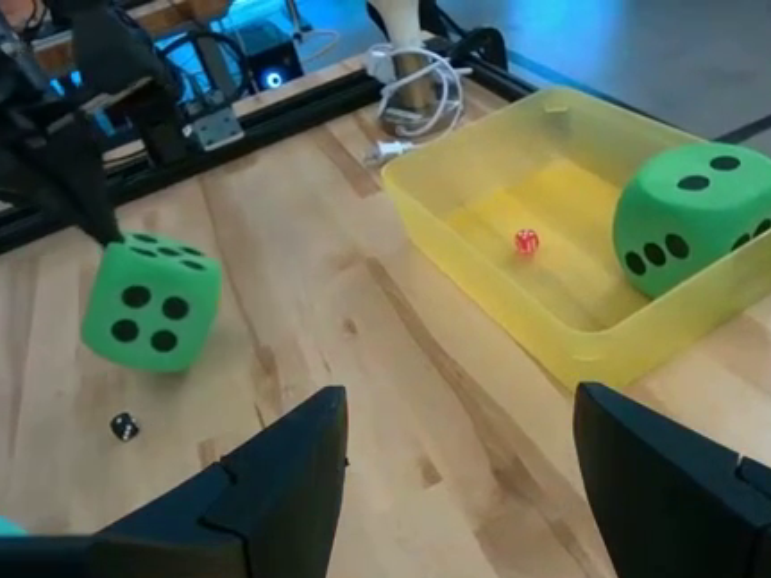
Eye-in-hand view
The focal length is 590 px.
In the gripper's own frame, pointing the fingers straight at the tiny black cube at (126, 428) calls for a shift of 215mm left and 155mm down.
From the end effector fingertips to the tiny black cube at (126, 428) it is 366mm.
